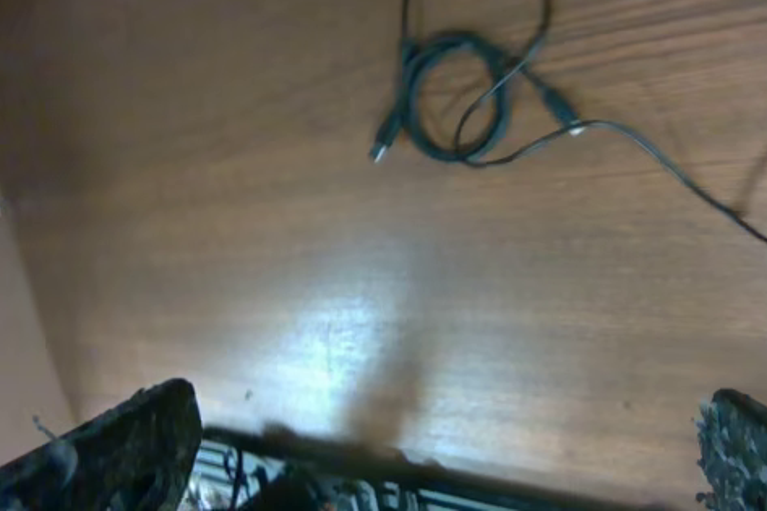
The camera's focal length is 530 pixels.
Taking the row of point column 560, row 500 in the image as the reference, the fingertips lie above it.
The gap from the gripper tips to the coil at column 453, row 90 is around 0.314 m.
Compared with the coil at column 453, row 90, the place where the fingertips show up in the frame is lower.
